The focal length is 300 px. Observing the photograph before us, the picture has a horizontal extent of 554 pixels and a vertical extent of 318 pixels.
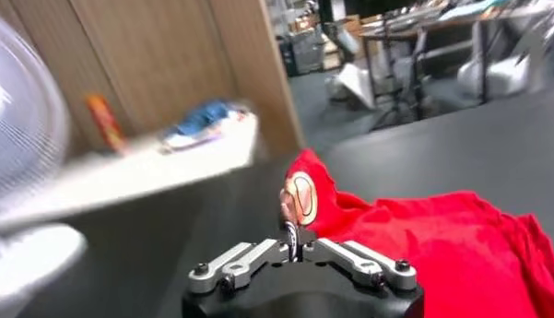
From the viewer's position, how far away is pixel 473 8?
65.47 inches

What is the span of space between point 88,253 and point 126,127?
95.3 cm

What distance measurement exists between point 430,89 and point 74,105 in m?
3.146

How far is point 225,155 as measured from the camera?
75.4 centimetres

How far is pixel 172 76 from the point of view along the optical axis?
4.266 feet

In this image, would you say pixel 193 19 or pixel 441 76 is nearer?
pixel 193 19

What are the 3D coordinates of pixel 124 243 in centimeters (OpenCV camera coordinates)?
(-24.3, 13.5, 48.3)

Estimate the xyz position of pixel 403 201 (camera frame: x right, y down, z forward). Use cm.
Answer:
(14.6, 4.9, 34.7)

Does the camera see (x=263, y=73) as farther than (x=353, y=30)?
No

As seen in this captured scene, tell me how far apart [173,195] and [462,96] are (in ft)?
9.745

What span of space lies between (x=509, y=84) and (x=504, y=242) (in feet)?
8.984

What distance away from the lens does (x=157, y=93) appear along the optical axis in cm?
130.9

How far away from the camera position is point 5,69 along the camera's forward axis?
18.28 inches

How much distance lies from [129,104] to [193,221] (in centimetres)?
100.9

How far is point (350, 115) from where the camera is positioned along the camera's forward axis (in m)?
3.151

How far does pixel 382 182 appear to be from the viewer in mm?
437

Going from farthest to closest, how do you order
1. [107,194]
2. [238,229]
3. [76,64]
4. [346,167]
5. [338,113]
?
[338,113]
[76,64]
[107,194]
[346,167]
[238,229]

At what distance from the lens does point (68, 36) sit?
117.0cm

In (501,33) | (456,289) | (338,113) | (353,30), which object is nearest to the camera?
(456,289)

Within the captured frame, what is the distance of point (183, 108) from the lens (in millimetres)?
1355

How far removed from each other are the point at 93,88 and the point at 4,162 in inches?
36.09

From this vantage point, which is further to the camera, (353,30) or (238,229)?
(353,30)

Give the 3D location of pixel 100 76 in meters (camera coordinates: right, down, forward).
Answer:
(-0.721, -0.334, 1.238)
